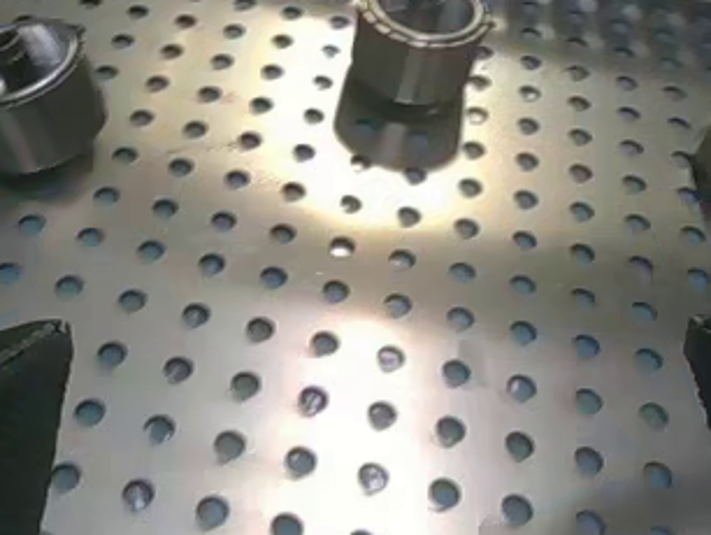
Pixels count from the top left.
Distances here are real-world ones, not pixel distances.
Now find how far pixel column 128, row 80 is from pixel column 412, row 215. ~8.6cm
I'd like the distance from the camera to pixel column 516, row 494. ~18.7cm
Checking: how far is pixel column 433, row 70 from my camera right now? ~24.1cm
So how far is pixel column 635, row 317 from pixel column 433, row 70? ~8.1cm
